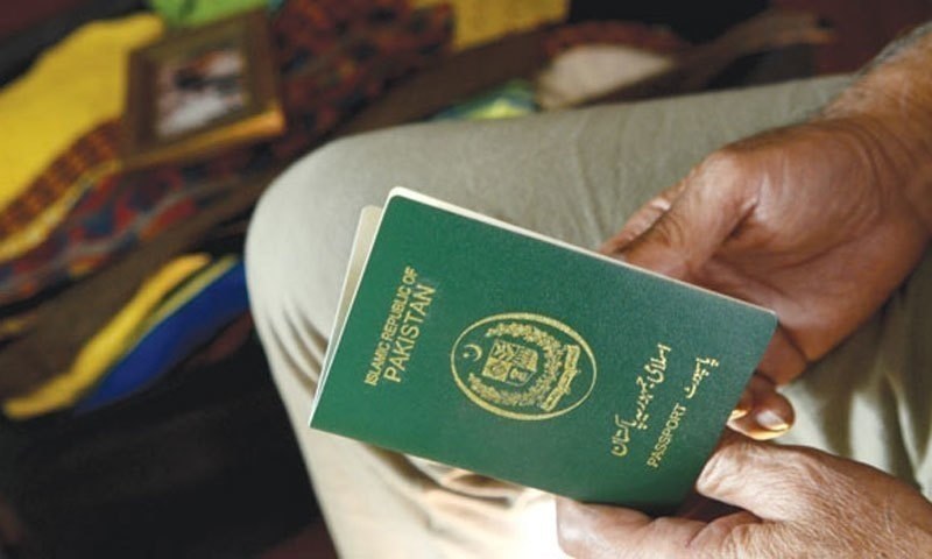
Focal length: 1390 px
Question: How wide does the hand have to open to take the passport cover? Report lengths in inches. Digits only.
Answer: 3

